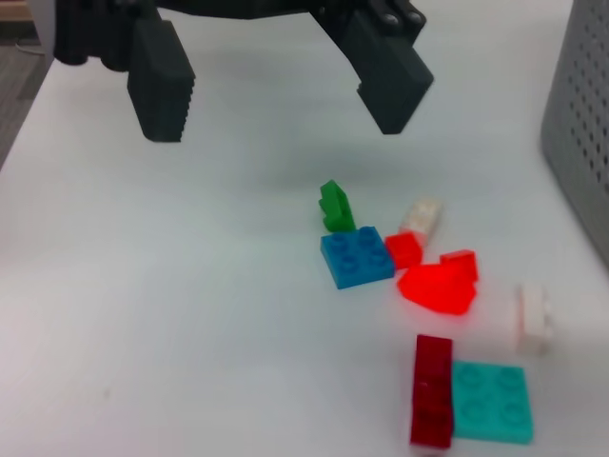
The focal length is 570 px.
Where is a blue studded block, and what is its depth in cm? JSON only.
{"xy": [358, 259], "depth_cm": 30.0}
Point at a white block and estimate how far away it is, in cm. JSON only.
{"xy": [534, 321], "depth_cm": 26.6}
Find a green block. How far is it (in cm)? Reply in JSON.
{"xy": [335, 202], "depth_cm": 32.4}
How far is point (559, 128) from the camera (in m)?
0.342
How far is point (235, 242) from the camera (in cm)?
32.6
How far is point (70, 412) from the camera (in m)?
0.251
